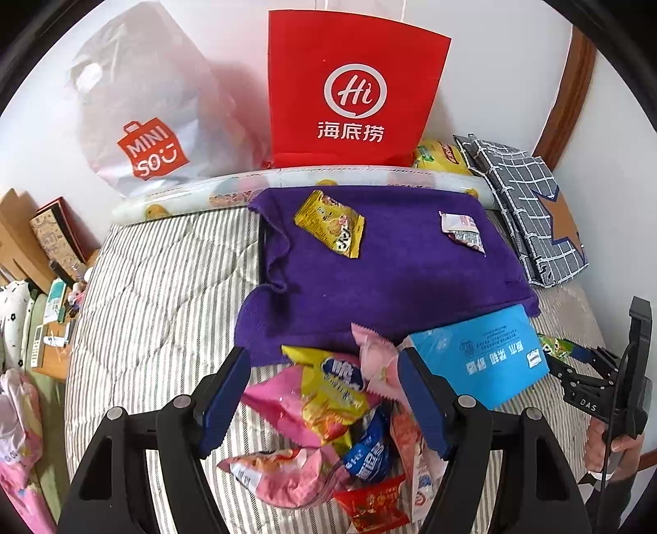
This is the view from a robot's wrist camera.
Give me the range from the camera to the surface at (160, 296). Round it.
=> 0.25 meters
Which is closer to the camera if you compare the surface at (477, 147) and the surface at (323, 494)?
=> the surface at (323, 494)
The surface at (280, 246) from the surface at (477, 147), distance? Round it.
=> 0.38 meters
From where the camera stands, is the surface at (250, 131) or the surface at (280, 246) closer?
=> the surface at (280, 246)
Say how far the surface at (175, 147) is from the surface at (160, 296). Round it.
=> 0.19 meters
